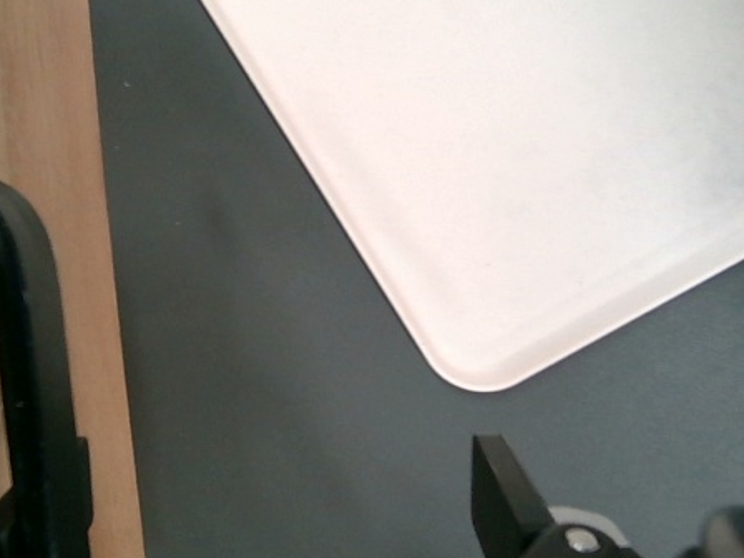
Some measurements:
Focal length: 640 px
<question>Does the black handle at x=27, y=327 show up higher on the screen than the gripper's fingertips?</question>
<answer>Yes.</answer>
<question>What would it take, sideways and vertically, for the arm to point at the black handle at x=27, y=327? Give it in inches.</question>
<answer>Left: 1.5 inches, then up: 1.6 inches.</answer>
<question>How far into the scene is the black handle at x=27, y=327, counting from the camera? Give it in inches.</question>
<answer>Around 4.3 inches.</answer>
